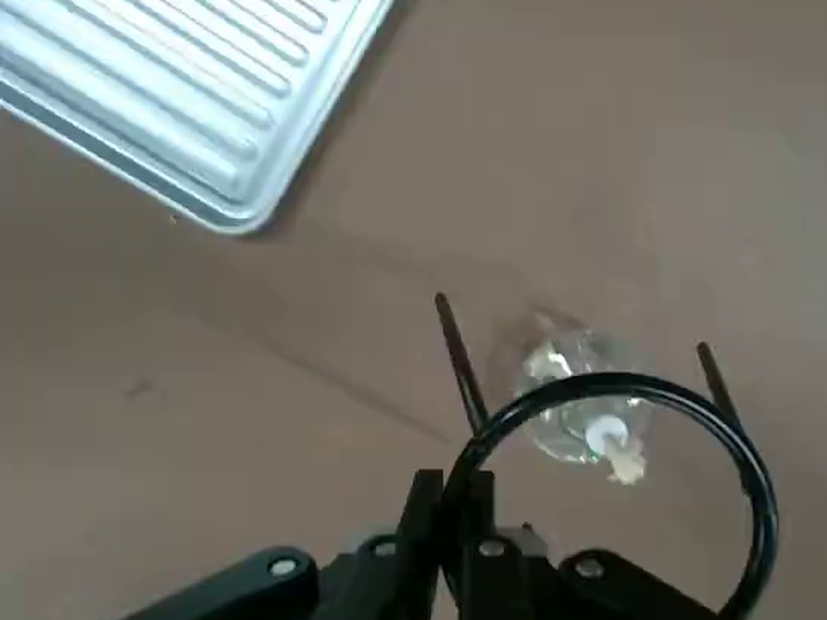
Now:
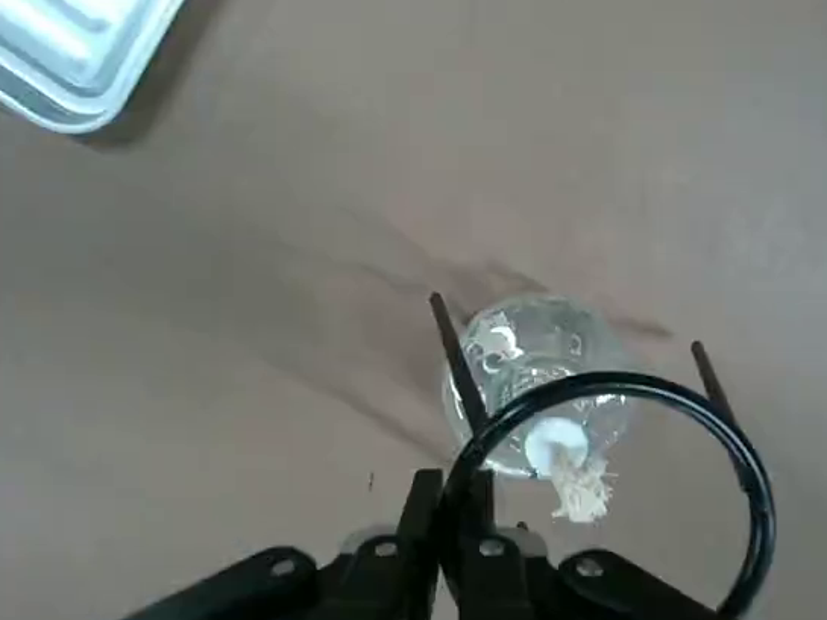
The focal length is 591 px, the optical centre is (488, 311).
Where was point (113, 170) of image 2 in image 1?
[260, 256]
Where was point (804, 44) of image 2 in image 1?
[758, 130]
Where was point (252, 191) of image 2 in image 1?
[363, 264]
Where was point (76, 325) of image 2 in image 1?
[233, 372]
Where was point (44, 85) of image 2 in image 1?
[213, 201]
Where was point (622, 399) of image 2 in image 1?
[642, 400]
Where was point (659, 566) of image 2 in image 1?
[682, 523]
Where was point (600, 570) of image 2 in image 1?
on the gripper
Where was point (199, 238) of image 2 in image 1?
[324, 301]
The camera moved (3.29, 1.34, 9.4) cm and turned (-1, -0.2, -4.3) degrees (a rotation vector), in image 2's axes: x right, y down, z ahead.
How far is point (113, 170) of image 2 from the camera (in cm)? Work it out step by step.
In image 1: (260, 256)
Lens distortion: small
With the camera's turn undone = (260, 256) rotated by (1, 0.2, 4.3) degrees = (267, 229)
Parallax in x = 267 - 113 = 154 px
Pixels from centre = 267 - 488 = -221 px
Depth = (focal length * move right - pixels from centre * move ahead) / parallax = (591 * 3.29 - (-221) * 9.4) / 154 = (1944.39 - (-2077.4)) / 154 = 4021.79 / 154 = 26.1 cm
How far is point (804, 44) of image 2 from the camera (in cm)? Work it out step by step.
In image 1: (758, 130)
Lens distortion: small
With the camera's turn undone = (758, 130) rotated by (1, 0.2, 4.3) degrees = (775, 139)
Parallax in y = 139 - 44 = 95 px
Pixels from centre = 139 - 311 = -172 px
Depth = (focal length * move down - pixels from centre * move ahead) / parallax = (591 * 1.34 - (-172) * 9.4) / 95 = (791.94 - (-1616.8)) / 95 = 2408.74 / 95 = 25.4 cm
